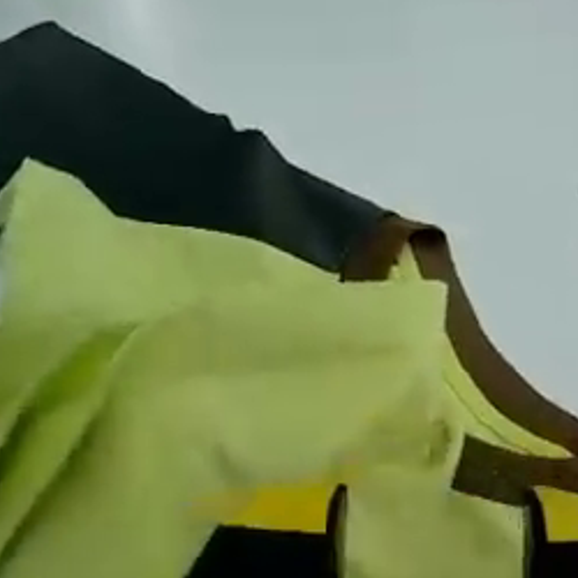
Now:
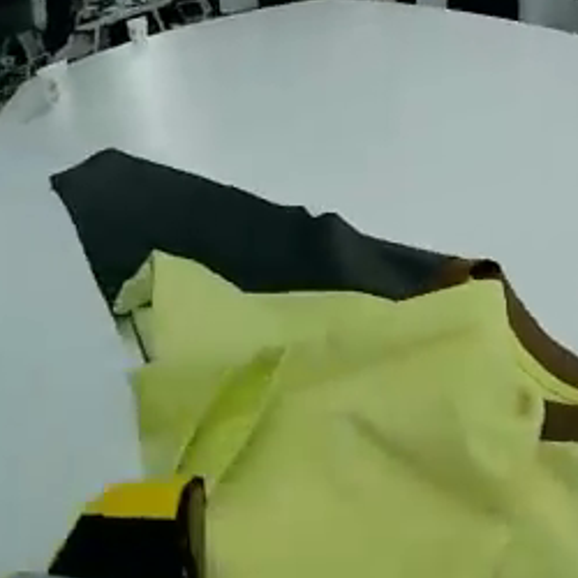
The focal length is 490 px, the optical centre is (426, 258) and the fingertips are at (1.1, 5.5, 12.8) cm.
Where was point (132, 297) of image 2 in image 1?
[5, 210]
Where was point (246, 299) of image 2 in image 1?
[118, 236]
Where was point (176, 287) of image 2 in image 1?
[39, 213]
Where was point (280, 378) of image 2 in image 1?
[126, 363]
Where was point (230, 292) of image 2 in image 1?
[101, 224]
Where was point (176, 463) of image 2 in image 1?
out of view
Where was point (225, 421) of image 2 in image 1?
[53, 413]
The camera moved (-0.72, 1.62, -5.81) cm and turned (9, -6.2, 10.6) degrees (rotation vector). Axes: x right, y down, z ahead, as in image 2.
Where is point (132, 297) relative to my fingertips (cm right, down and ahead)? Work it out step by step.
Match in image 1: (5, 210)
Lens distortion: significant, but it mostly cancels in the depth
With the camera's turn undone = (5, 210) rotated by (-9, 6.2, -10.6) degrees = (92, 356)
Disparity in y = 356 - 297 = 59 px
Pixels from centre = 356 - 258 = 98 px
Depth = (focal length * move down - pixels from centre * move ahead) / disparity = (490 * 1.62 - 98 * (-5.81)) / 59 = (793.8 - (-569.38)) / 59 = 1363.18 / 59 = 23.1 cm
Right of the camera ~ -15.9 cm
Down from the camera ~ 2.1 cm
From the fingertips = (right, down, depth) - fingertips = (-15.9, 2.1, 23.1) - (1.1, 5.5, 12.8) = (-17.0, -3.4, 10.3) cm
Would closing now pinch that exact spot? no
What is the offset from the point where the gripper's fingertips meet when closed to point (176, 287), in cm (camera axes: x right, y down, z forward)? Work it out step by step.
Match in image 1: (39, 213)
Lens distortion: significant, but it mostly cancels in the depth
With the camera's turn undone = (39, 213) rotated by (-9, 6.2, -10.6) degrees = (121, 353)
Disparity in y = 353 - 287 = 66 px
Pixels from centre = 353 - 258 = 95 px
Depth = (focal length * move down - pixels from centre * move ahead) / disparity = (490 * 1.62 - 95 * (-5.81)) / 66 = (793.8 - (-551.95)) / 66 = 1345.75 / 66 = 20.4 cm
Right of the camera ~ -11.4 cm
Down from the camera ~ 1.3 cm
From the fingertips = (right, down, depth) - fingertips = (-11.4, 1.3, 20.4) - (1.1, 5.5, 12.8) = (-12.5, -4.2, 7.6) cm
Would closing now pinch that exact spot? no
